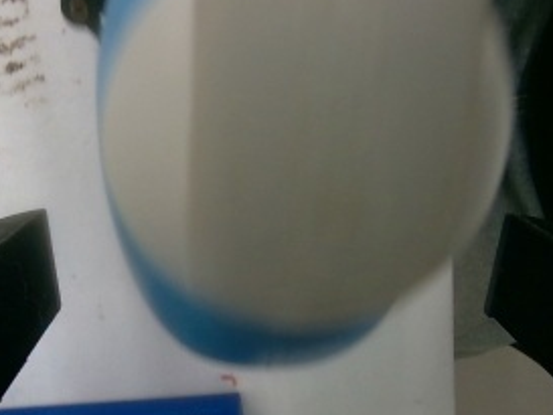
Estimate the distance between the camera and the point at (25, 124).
~24.1 cm

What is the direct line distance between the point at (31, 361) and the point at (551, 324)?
~29.7 cm

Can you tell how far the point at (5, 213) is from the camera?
~25.2 cm

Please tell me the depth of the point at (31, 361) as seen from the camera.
~27.6 cm

